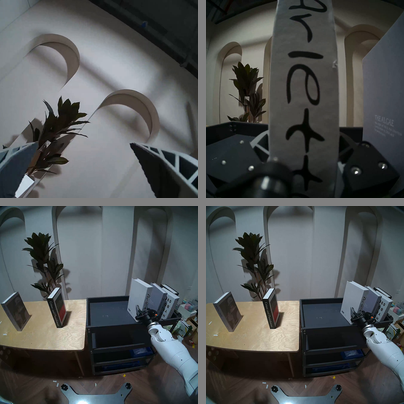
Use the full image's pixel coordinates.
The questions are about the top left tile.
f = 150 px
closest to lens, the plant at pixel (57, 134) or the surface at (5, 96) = plant at pixel (57, 134)
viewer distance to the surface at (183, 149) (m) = 1.78
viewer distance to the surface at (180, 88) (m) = 2.03
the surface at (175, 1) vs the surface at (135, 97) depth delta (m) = 0.97
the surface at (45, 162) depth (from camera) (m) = 1.39
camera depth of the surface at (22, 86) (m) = 1.84
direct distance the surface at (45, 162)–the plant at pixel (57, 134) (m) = 0.31
